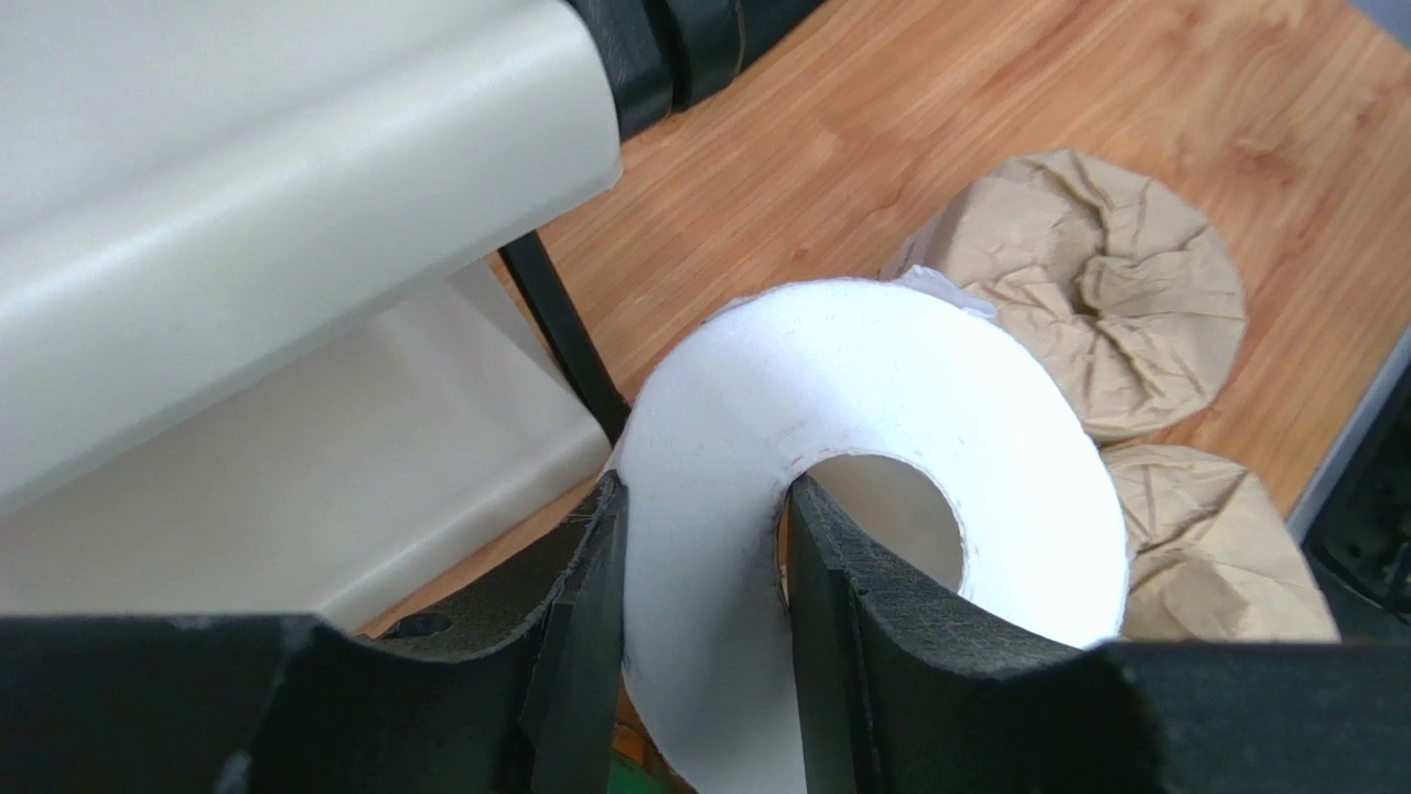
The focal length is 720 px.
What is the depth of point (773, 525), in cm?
13.5
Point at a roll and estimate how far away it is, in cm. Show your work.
Location: (1065, 238)
Endpoints: (967, 187), (1222, 383)
Apparent size = sqrt((1222 - 967)^2 + (383 - 187)^2) = 322 px
Real size: about 10.4 cm
Depth = focal length * real size / apparent size = 720 * 10.4 / 322 = 23.3 cm
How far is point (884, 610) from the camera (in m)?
0.080
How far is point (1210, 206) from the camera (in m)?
0.395
